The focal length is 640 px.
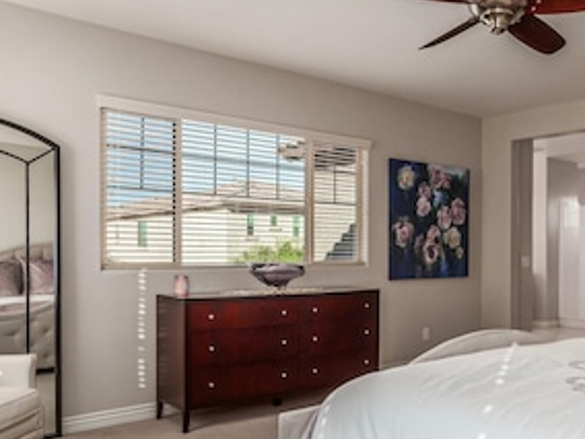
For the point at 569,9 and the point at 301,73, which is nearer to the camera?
the point at 569,9

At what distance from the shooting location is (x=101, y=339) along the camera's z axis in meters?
4.49

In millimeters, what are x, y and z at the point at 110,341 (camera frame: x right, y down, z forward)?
(-1210, 836, 4522)

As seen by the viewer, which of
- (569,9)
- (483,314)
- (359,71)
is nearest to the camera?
(569,9)

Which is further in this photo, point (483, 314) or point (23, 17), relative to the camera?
point (483, 314)

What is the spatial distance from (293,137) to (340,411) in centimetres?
387

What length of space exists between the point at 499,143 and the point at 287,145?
258 cm

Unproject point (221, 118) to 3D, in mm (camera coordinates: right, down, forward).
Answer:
(-514, -760, 5067)

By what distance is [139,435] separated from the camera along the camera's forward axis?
418cm

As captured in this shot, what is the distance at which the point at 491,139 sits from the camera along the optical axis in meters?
6.80

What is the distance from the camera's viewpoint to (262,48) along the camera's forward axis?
4859mm

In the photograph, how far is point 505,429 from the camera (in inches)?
54.3

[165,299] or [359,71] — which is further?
[359,71]

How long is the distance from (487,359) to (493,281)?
4.95m

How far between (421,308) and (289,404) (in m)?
1.98

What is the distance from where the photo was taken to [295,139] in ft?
18.0

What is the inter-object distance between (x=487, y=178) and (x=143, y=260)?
3.87m

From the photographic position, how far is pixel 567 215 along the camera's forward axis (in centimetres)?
932

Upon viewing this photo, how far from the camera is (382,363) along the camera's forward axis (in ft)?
19.5

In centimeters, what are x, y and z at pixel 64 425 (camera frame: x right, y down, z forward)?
(-144, 134, 430)

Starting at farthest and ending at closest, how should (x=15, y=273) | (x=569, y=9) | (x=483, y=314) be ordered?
(x=483, y=314) → (x=15, y=273) → (x=569, y=9)

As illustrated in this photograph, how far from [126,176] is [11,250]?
2.97 feet

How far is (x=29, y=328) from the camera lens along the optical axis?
4.19m
